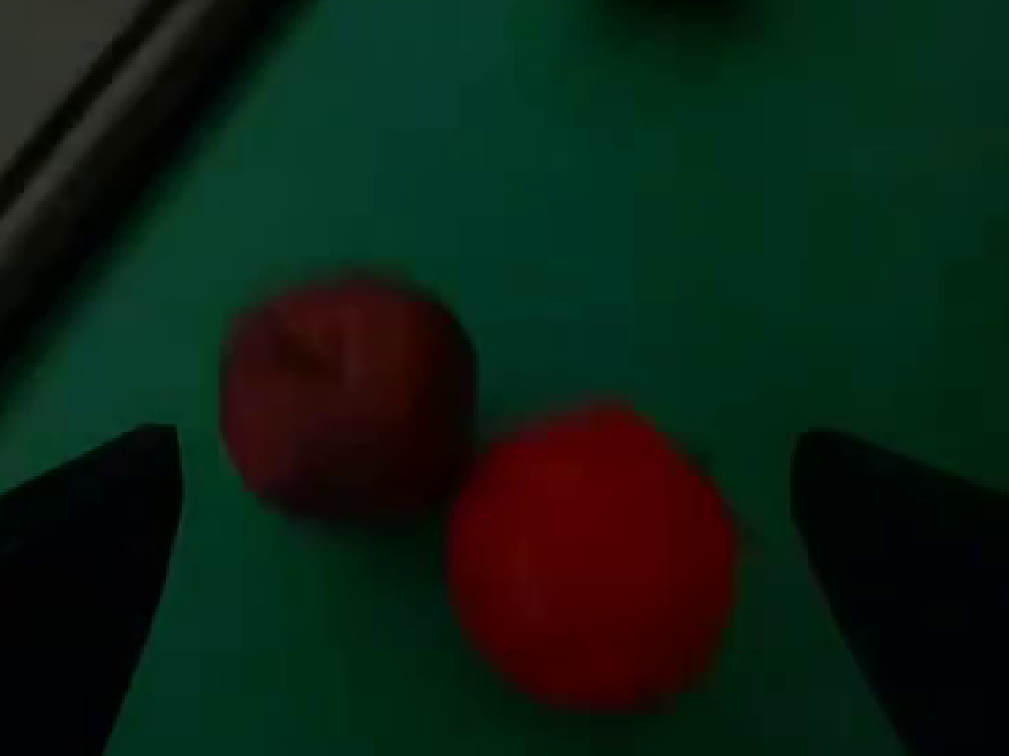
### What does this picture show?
A dim, blurry close-up of a dark red apple-like fruit and a brighter red round object on a green surface, with dark gripper fingers at both sides.

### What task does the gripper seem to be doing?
Picking up a round red object

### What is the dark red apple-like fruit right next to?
It is next to a brighter red round object.

### How broad is the maroon apple seen at (349, 392)? Roughly is fine. Write numbers in words.
six centimetres

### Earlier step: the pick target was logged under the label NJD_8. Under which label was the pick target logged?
NJD_8

